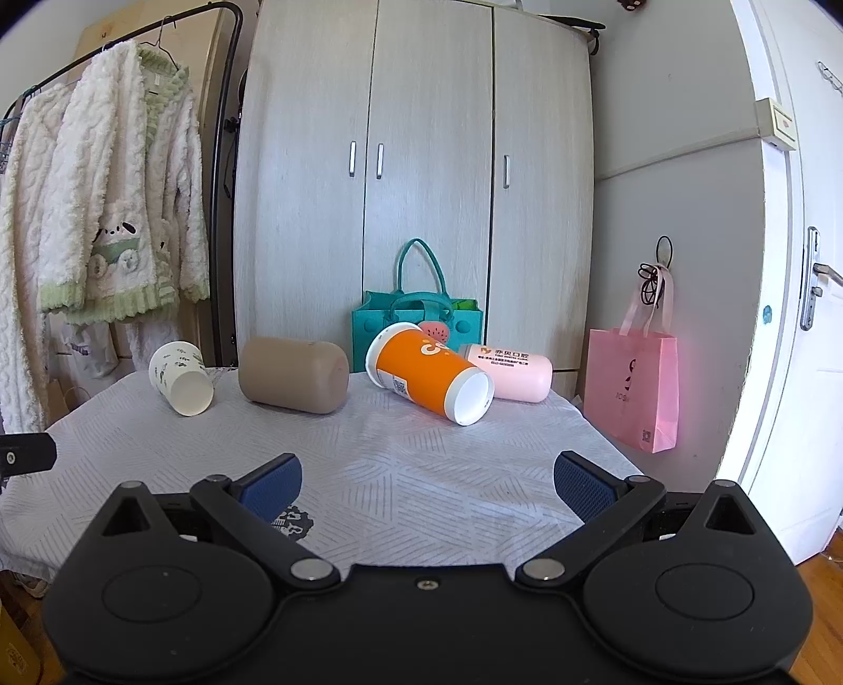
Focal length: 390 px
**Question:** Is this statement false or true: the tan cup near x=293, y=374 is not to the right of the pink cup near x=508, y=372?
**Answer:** True.

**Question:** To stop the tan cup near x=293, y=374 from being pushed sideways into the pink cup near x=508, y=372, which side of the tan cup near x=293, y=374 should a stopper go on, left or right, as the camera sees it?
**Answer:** Right.

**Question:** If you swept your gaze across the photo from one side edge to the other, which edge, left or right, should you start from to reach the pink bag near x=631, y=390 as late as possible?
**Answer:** Left.

